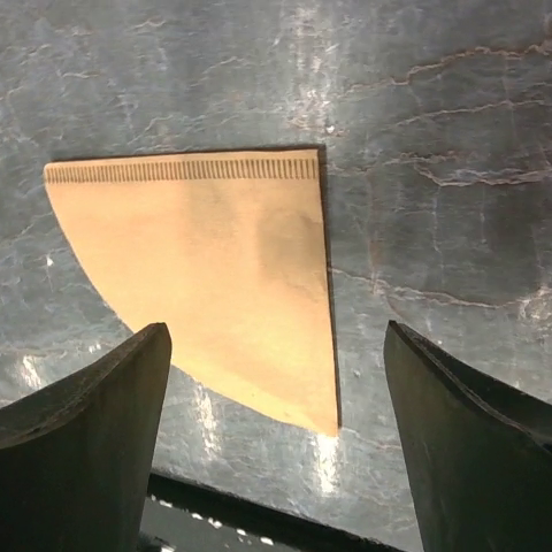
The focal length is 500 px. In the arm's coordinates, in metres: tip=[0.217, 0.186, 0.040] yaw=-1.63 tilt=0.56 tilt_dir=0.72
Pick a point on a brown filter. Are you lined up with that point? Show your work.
Brown filter: at (192, 227)
Going straight down, the gripper lands at: (312, 288)
Offset right in the picture: about -0.047 m
Offset up in the picture: about 0.016 m
Picture right, in the arm's axes = (cos(yaw), sin(yaw)) = (cos(-1.63), sin(-1.63)) = (-0.059, -0.998)
Picture up, in the arm's axes = (-sin(yaw), cos(yaw)) = (0.998, -0.059)
Move = offset right * picture right + offset up * picture up = -0.047 * (-0.059, -0.998) + 0.016 * (0.998, -0.059) = (0.019, 0.046) m
New position = tip + move = (0.217, 0.186) + (0.019, 0.046) = (0.236, 0.232) m
Length of the move = sqrt(0.019^2 + 0.046^2) = 0.050 m
Lined up (within 0.02 m)? 0.050 >= 0.02, so no
